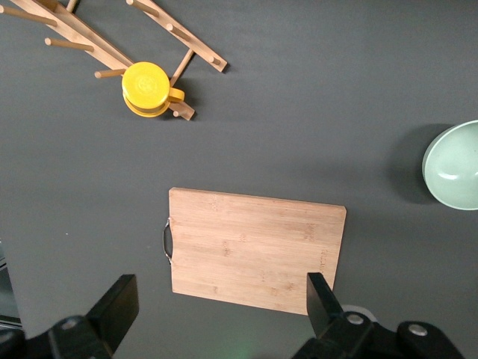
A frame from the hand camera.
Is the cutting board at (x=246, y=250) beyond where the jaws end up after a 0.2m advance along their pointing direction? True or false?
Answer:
true
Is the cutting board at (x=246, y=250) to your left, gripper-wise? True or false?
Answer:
false
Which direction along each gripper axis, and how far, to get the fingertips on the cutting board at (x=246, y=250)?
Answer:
right 0.020m; down 0.104m; forward 0.392m
